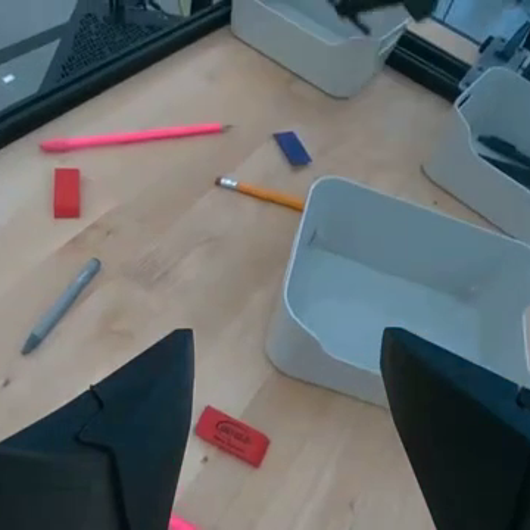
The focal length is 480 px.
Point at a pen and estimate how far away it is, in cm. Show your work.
Position in the image: (61, 306)
Edges: (22, 353), (98, 261)
Size in the image = √((98 − 22)² + (353 − 261)²) = 119 px
Real size ≈ 8.6 cm
Distance = focal length × real size / size in the image = 480 × 8.6 / 119 = 34.7 cm
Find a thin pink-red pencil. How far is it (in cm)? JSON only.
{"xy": [64, 145], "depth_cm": 42.4}
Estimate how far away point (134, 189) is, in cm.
42.1
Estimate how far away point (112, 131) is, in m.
0.45
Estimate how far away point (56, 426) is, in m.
0.06
